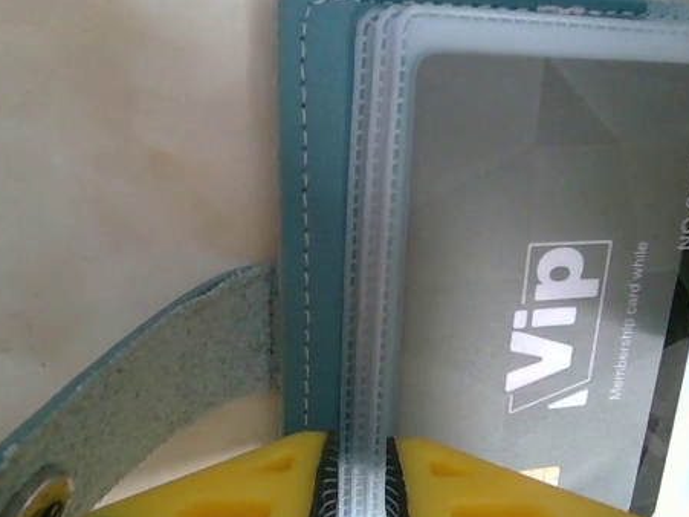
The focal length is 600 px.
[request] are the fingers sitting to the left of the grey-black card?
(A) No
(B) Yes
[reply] (B)
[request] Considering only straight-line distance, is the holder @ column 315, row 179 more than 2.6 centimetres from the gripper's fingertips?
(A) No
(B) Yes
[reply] (B)
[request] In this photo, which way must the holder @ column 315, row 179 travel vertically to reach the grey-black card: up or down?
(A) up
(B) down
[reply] (B)
